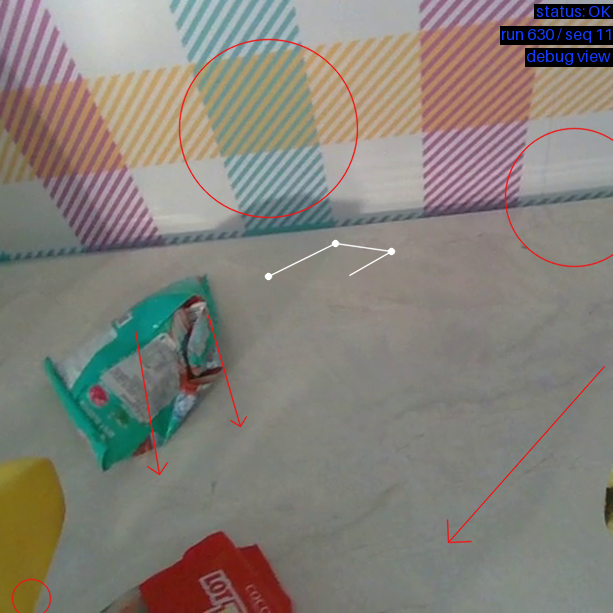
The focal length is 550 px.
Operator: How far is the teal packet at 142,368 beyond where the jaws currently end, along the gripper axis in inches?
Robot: around 10.4 inches
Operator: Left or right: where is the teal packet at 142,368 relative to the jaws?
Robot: left
